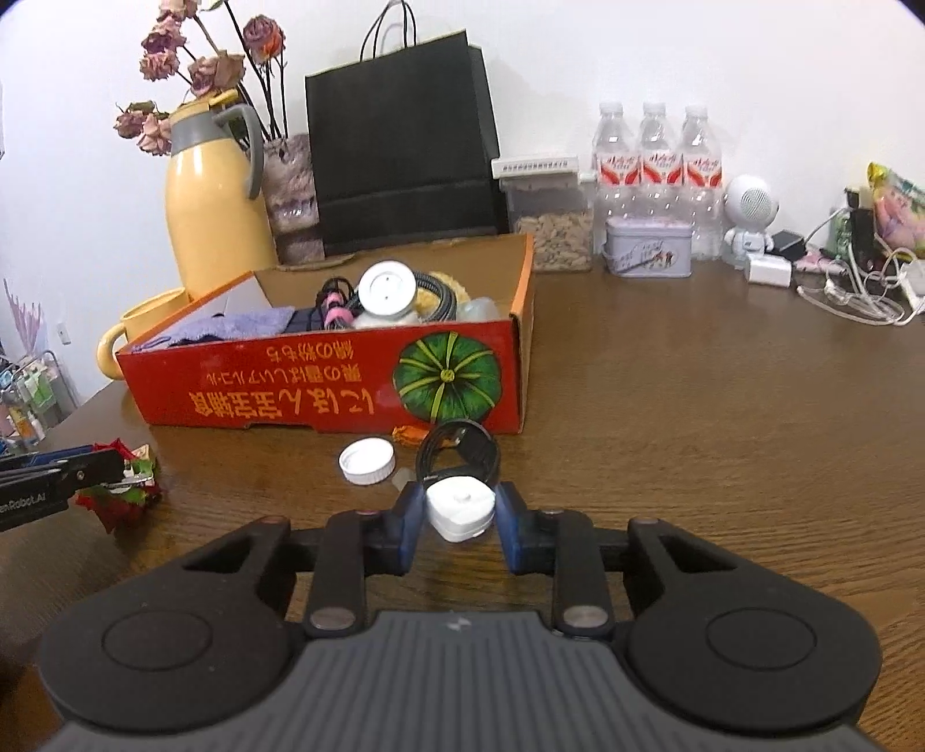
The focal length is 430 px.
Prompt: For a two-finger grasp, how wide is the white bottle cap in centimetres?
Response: The real-world width of the white bottle cap is close to 3.1 cm.

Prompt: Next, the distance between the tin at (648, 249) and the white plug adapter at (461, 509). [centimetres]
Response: Measured point to point, the tin and the white plug adapter are 44.2 cm apart.

